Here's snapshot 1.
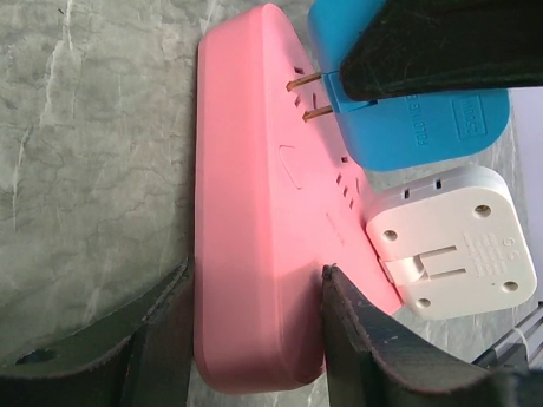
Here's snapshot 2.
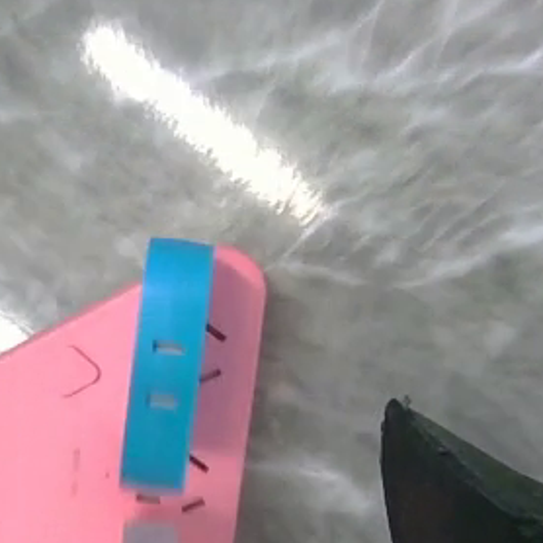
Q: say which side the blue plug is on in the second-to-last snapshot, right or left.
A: right
